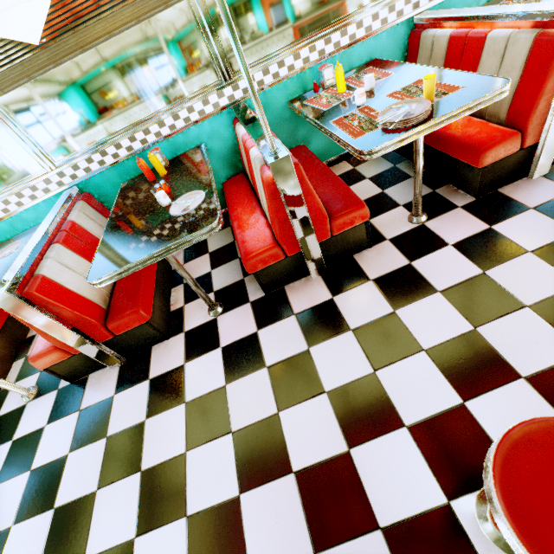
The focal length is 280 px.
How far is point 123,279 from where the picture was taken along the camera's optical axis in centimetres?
260

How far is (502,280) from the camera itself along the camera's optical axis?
6.05 feet

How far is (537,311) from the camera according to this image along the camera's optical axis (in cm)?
165

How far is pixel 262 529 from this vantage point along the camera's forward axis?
1.42 meters

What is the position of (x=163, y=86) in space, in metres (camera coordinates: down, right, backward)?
(-1.82, -1.09, -2.64)

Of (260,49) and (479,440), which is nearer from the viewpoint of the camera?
(479,440)

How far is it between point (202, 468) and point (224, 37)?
347cm

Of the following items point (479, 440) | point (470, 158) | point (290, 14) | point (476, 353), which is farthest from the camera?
point (290, 14)

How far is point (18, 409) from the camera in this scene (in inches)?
103

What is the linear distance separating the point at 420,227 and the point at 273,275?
1.33 m

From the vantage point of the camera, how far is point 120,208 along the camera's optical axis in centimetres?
256

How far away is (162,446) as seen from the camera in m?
1.90

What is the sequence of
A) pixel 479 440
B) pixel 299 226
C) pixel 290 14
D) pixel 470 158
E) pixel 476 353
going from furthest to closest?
pixel 290 14 > pixel 470 158 > pixel 299 226 > pixel 476 353 > pixel 479 440

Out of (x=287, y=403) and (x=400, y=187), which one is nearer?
(x=287, y=403)

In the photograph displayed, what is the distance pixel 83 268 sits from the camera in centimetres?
238

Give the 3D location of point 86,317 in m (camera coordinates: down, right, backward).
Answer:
(0.31, -1.48, -2.15)

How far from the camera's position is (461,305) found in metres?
1.83

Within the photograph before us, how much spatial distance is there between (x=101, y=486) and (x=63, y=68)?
3.32m

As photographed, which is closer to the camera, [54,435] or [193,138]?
[54,435]

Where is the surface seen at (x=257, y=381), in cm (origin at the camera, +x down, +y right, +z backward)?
(74, -14, -197)

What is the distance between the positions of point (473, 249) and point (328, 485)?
187 centimetres

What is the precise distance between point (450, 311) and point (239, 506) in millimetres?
1732

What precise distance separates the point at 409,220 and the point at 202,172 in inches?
73.8
